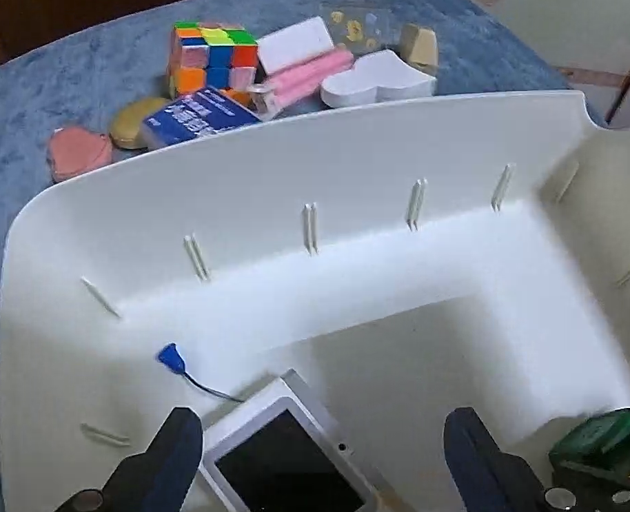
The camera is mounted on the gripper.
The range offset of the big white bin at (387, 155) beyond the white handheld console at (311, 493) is 4.8 cm.
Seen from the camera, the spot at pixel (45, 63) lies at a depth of 36.4 cm.
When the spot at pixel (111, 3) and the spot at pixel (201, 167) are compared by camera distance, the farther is the spot at pixel (111, 3).
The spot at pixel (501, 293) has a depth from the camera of 20.6 cm.
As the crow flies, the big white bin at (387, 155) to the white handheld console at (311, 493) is 14.2 cm.
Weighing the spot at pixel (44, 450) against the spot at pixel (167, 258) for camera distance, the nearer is the spot at pixel (44, 450).
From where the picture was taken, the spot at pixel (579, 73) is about 95.3 cm away.
